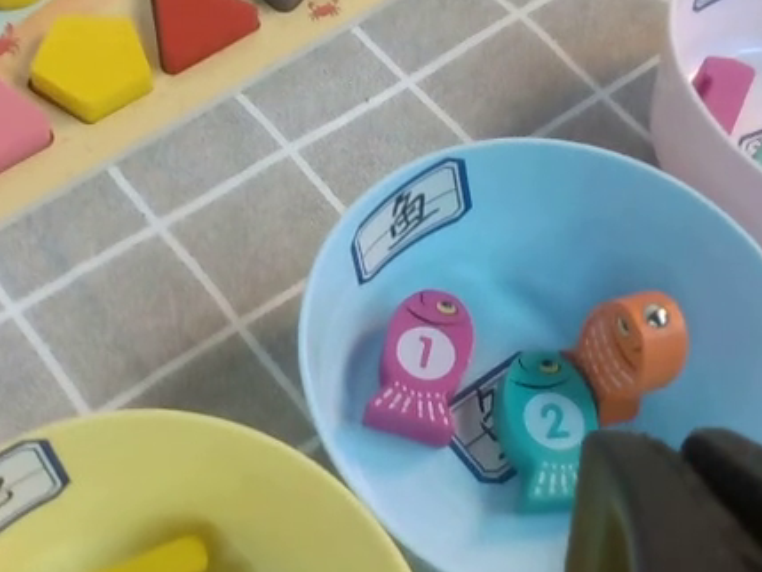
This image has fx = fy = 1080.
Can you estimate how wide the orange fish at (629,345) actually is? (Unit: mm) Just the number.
29

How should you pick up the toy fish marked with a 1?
Grip its sides gently but firmly

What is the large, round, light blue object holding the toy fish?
A bowl

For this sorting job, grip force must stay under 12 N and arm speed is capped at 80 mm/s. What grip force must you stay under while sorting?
12 N

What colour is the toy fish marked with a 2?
It is teal.

